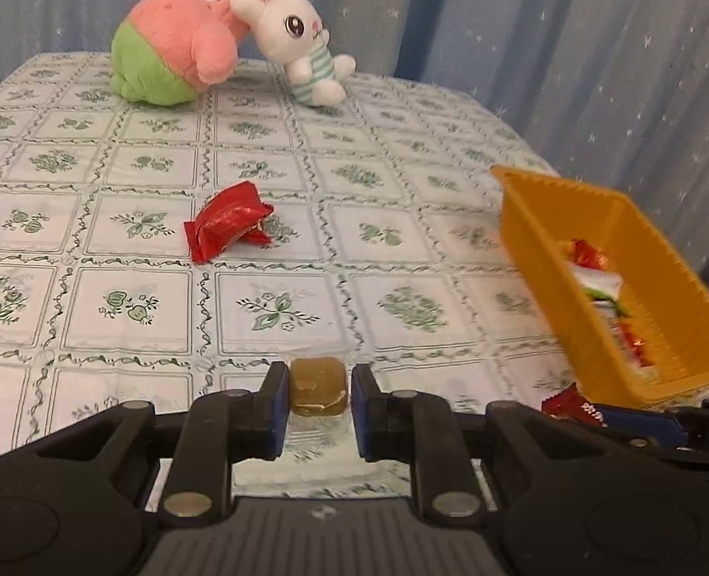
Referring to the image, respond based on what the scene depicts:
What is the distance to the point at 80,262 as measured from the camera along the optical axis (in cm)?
28.6

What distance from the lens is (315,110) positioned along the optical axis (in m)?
0.565

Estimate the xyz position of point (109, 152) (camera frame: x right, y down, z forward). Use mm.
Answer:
(-234, -128, 382)

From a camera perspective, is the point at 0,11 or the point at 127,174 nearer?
the point at 127,174

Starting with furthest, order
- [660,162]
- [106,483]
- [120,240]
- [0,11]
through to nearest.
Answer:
[660,162]
[0,11]
[120,240]
[106,483]

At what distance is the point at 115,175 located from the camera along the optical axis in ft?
1.184

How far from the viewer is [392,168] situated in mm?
484

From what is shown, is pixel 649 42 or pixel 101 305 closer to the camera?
pixel 101 305

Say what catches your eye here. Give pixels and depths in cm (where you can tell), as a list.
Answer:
- counter (28, 242): 28.2 cm
- small brown candy (317, 388)

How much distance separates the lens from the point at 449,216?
1.478 feet

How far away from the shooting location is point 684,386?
0.854 ft

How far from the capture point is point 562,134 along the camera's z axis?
3.006 ft

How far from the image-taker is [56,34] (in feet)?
2.278

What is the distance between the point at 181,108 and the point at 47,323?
33.7 cm

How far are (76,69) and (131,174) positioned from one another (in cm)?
32.5

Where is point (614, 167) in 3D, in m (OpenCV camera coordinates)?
(0.600, -0.264, 0.905)

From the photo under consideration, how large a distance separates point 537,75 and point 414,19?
0.967 feet

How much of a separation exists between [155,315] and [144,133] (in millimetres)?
249
